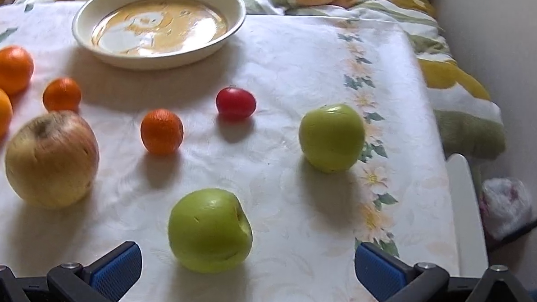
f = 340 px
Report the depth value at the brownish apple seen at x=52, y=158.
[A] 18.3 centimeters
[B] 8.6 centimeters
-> A
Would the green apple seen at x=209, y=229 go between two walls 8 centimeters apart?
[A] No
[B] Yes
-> B
